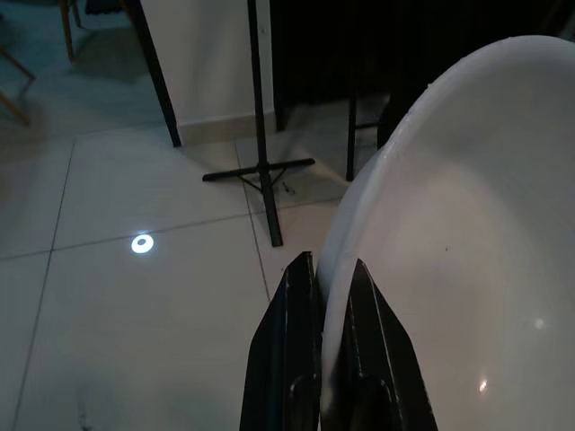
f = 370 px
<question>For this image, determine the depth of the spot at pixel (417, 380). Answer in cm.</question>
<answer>6.5 centimeters</answer>
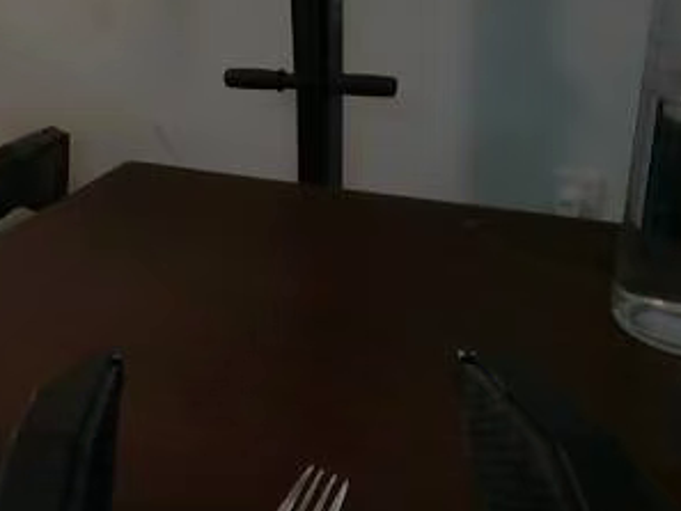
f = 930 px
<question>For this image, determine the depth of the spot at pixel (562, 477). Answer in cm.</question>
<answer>8.4 centimeters</answer>
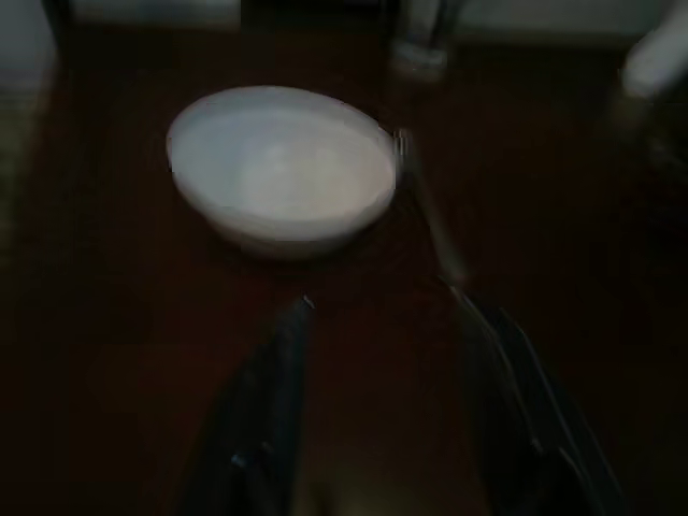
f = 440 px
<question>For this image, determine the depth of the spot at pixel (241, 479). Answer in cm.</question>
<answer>6.4 centimeters</answer>
